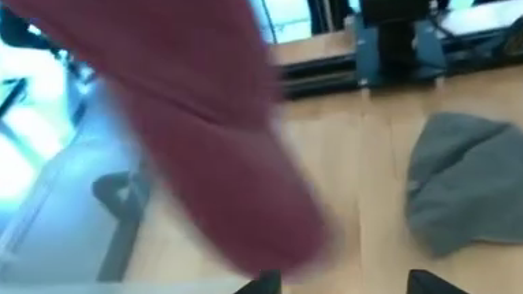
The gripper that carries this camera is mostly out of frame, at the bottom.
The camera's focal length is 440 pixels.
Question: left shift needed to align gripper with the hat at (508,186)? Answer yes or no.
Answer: no

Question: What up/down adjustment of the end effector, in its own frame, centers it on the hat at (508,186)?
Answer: Shift 6.5 cm down.

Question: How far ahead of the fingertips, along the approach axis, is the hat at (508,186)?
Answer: Estimated 31.4 cm.

